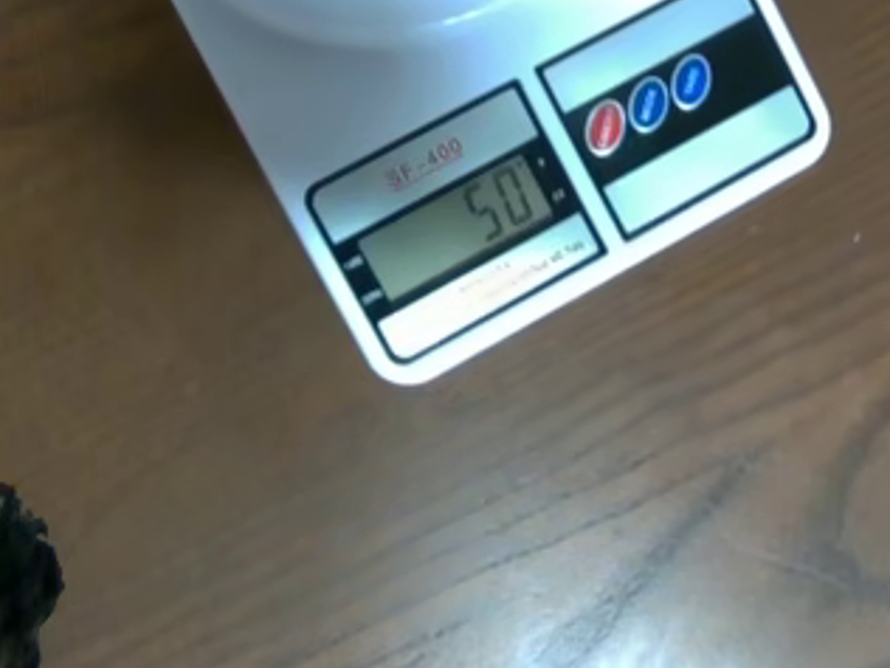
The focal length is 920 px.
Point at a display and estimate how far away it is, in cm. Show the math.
Location: (474, 218)
Endpoints: (376, 272), (539, 184)
Span in the image = sqrt((539 - 376)^2 + (272 - 184)^2) = 185 px
Real span: about 5.2 cm
Distance from the camera = focal length * real span / span in the image = 920 * 5.2 / 185 = 25.9 cm
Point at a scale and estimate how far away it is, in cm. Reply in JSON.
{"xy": [514, 77], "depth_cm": 25.6}
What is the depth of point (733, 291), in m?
0.276
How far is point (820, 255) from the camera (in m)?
0.280
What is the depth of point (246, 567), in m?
0.256
